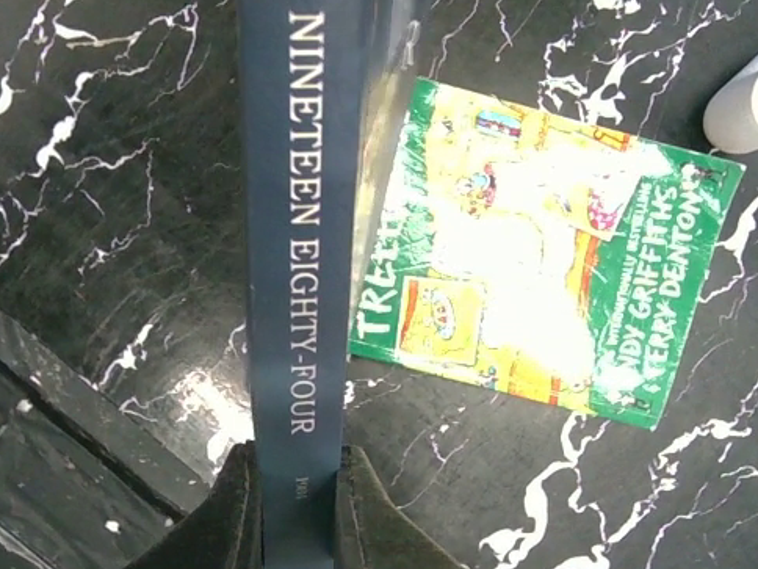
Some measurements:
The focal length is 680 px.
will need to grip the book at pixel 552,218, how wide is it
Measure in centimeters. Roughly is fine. 16 cm
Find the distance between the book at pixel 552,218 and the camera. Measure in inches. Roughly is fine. 12 in
